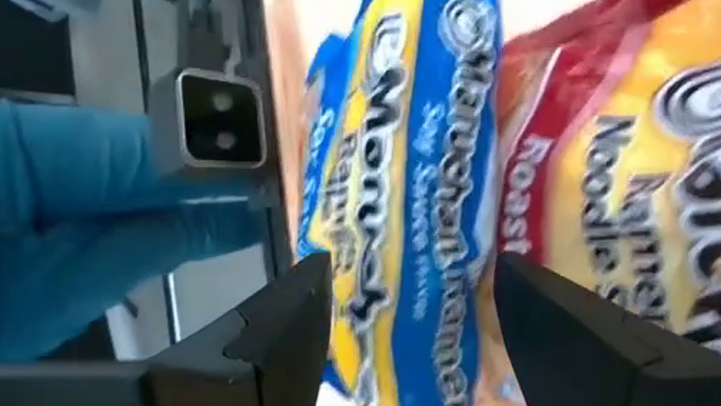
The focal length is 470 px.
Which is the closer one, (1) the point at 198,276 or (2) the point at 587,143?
(2) the point at 587,143

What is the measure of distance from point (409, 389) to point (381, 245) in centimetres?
3.3

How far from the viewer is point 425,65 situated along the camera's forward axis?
10.6 cm

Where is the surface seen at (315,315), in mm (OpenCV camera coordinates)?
(-8, 21, 85)

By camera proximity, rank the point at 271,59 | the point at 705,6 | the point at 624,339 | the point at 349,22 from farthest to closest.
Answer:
the point at 271,59 → the point at 349,22 → the point at 705,6 → the point at 624,339

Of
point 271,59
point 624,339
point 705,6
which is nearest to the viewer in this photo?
point 624,339

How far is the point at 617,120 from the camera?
10.1cm

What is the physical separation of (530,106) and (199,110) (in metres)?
0.144

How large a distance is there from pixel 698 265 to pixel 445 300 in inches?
1.95

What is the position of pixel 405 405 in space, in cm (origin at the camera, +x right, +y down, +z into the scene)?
(1.0, 4.6, 10.5)

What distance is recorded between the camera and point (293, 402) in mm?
74

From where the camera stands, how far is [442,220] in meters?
0.104

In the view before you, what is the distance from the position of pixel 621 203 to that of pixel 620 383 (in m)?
0.048

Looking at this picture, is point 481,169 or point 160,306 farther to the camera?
point 160,306

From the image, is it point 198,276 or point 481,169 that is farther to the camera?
point 198,276

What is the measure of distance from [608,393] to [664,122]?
61 millimetres

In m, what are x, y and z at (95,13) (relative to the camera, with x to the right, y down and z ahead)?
(-0.712, -0.509, 1.236)

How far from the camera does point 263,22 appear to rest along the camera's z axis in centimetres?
23.2

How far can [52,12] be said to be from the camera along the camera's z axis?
1196 mm

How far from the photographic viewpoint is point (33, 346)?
27.57 inches

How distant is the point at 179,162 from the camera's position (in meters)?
0.197

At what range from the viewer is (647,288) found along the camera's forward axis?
0.090 meters

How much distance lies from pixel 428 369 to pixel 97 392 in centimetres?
8.2
